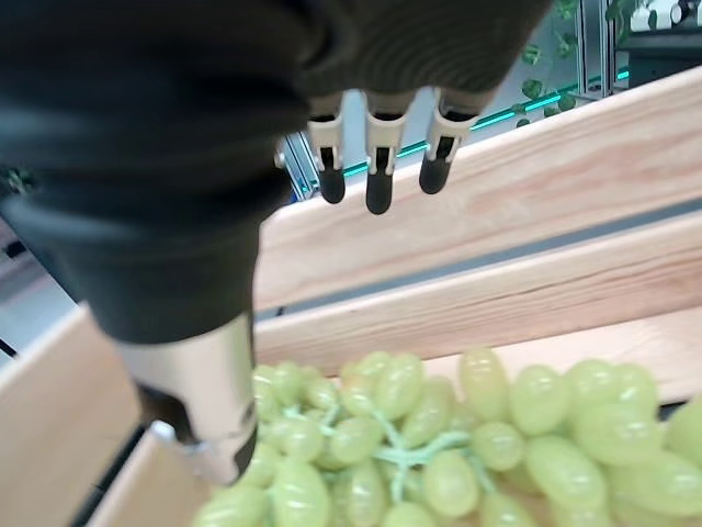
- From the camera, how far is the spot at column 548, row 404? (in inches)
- Roughly 6.3 inches from the viewpoint.
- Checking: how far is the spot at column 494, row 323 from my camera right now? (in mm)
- About 279 millimeters.
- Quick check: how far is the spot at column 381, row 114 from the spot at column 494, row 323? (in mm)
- Close to 207 millimeters.
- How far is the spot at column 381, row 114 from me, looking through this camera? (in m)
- It's roughly 0.133 meters from the lens.
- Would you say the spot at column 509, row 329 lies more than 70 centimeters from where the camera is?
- No
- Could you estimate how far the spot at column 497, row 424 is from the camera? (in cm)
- It's 17.0 centimeters away.
